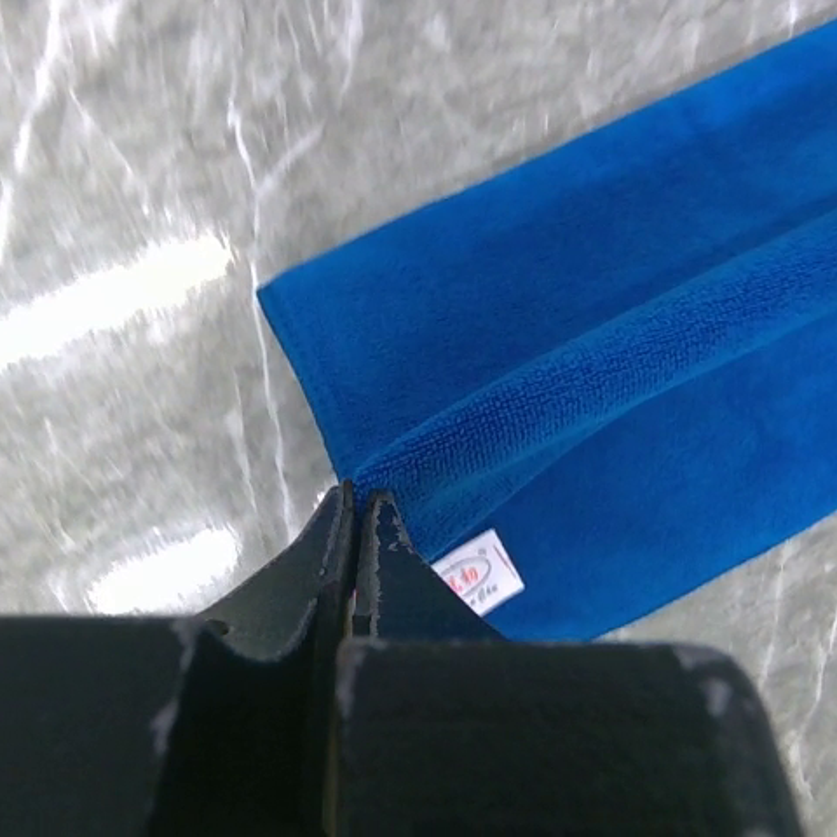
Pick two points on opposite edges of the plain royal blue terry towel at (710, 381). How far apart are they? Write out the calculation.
True size ≈ 17.3 cm
Opposite edges: (596, 131), (782, 540)
Size in the image = √((782 - 596)² + (540 - 131)²) = 449 px
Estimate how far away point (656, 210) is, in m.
0.233
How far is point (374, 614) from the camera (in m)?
0.082
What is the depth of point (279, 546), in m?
0.241
